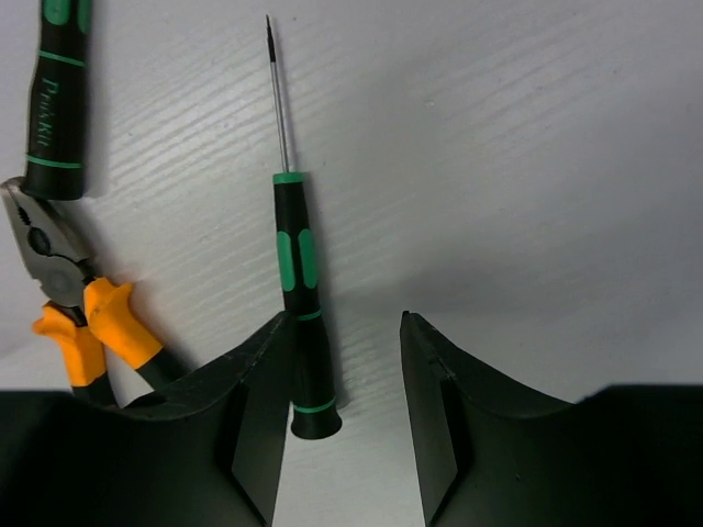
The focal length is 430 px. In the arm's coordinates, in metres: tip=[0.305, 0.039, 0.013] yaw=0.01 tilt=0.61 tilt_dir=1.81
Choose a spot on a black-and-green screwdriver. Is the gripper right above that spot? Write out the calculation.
Black-and-green screwdriver: at (299, 264)
Going straight down, the gripper lands at: (353, 309)
Error right in the picture ≈ -0.017 m
Error up in the picture ≈ 0.020 m
Picture right, in the arm's axes = (cos(yaw), sin(yaw)) = (cos(0.01), sin(0.01)) = (1.000, 0.010)
Picture up, in the arm's axes = (-sin(yaw), cos(yaw)) = (-0.010, 1.000)
Move = error right × picture right + error up × picture up = -0.017 × (1.000, 0.010) + 0.020 × (-0.010, 1.000) = (-0.017, 0.020) m
New position = tip + move = (0.305, 0.039) + (-0.017, 0.020) = (0.288, 0.059) m
Distance to move = √((-0.017)² + 0.020²) = 0.026 m
Lined up (within 0.02 m)? 0.026 ≥ 0.02, so no
